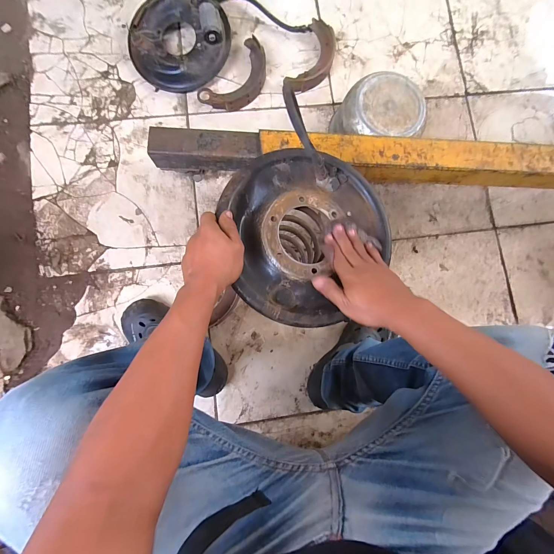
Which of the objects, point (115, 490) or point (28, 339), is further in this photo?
point (28, 339)

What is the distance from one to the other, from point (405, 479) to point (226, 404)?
1.474ft

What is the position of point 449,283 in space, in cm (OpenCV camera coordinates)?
(45.8, 1.7, 74.9)

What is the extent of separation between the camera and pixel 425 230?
2.519ft

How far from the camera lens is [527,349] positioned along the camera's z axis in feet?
1.11

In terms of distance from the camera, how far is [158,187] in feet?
2.39

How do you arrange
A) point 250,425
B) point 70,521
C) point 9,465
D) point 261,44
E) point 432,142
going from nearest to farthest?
1. point 70,521
2. point 9,465
3. point 432,142
4. point 250,425
5. point 261,44

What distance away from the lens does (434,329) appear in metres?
0.30

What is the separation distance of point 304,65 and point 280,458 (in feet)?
3.04

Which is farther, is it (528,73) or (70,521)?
(528,73)

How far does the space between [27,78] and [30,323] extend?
0.63 metres

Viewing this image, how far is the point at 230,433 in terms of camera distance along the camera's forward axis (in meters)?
0.35

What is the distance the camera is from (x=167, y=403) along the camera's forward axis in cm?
24.3

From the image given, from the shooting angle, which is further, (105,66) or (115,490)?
(105,66)

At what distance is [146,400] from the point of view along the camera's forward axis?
23.3cm

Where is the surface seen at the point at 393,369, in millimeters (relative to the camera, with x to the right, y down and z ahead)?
(195, 155, 474)

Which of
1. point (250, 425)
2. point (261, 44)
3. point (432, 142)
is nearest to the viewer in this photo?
point (432, 142)

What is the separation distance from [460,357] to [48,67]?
1106 mm

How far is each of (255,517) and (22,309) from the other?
716 millimetres

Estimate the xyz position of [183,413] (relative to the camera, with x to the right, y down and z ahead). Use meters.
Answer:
(-0.084, 0.124, 0.256)

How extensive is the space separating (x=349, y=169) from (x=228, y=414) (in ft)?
1.95

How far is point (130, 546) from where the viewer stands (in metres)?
0.18

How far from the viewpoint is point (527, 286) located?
765 millimetres
